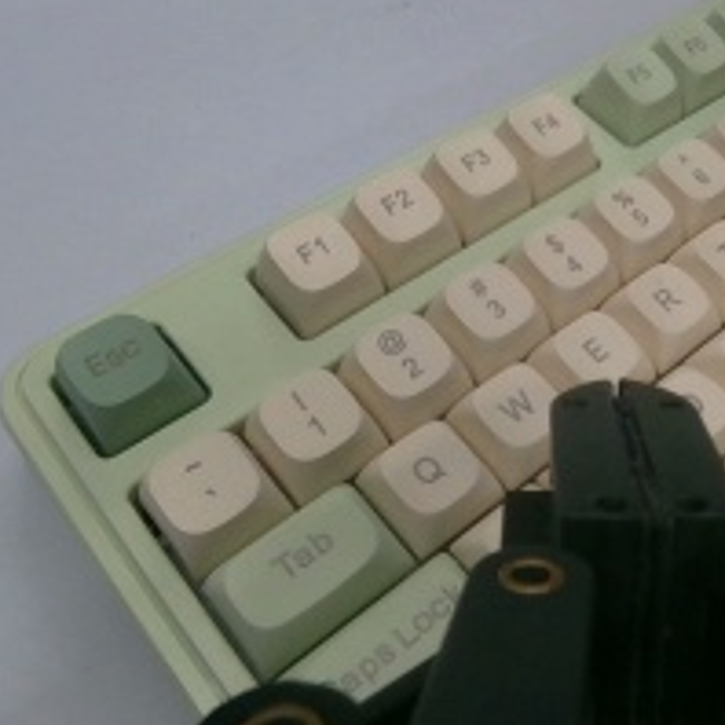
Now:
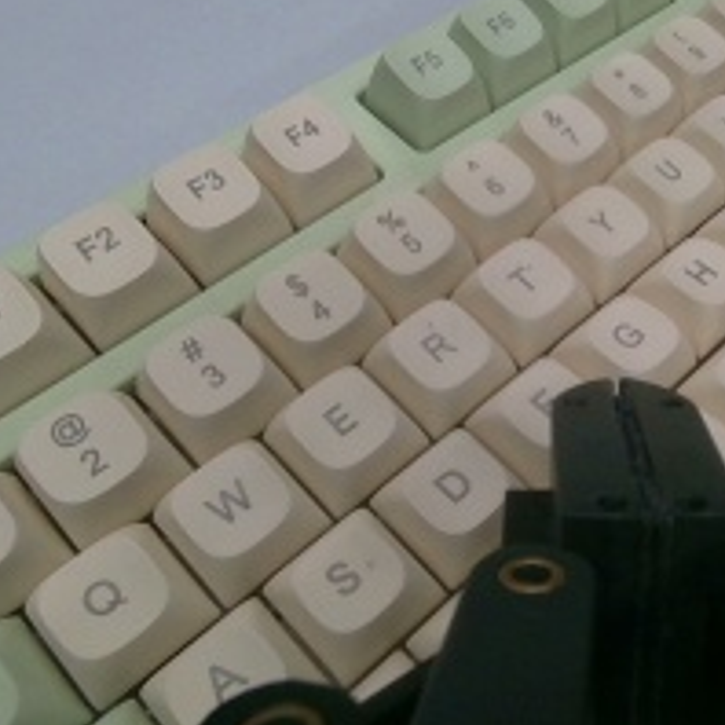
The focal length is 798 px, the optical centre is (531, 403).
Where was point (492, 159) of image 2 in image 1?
[697, 155]
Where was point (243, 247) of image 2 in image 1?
[499, 213]
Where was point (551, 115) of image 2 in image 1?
out of view
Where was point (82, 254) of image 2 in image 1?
[386, 209]
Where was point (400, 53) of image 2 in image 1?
[619, 63]
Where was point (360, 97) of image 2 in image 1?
[576, 102]
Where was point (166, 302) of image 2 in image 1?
[440, 254]
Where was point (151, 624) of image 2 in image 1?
[466, 491]
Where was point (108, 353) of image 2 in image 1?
[394, 292]
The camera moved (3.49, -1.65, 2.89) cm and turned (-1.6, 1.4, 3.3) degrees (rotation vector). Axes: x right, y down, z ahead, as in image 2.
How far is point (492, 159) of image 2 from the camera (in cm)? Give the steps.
Match in image 1: (697, 155)
Lens distortion: small
Corrected for the turn = (697, 155) rotated by (1.6, -1.4, -3.3) degrees = (663, 123)
Parallax in x = 663 - 492 = 171 px
Pixels from centre = 663 - 531 = 132 px
Depth = (focal length * move right - pixels from centre * move ahead) / parallax = (798 * 3.49 - 132 * 2.89) / 171 = (2785.02 - 381.48) / 171 = 2403.54 / 171 = 14.1 cm
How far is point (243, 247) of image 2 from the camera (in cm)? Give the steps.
Match in image 1: (499, 213)
Lens distortion: small
Corrected for the turn = (499, 213) rotated by (1.6, -1.4, -3.3) degrees = (468, 192)
Parallax in x = 468 - 243 = 225 px
Pixels from centre = 468 - 531 = -63 px
Depth = (focal length * move right - pixels from centre * move ahead) / parallax = (798 * 3.49 - (-63) * 2.89) / 225 = (2785.02 - (-182.07)) / 225 = 2967.09 / 225 = 13.2 cm
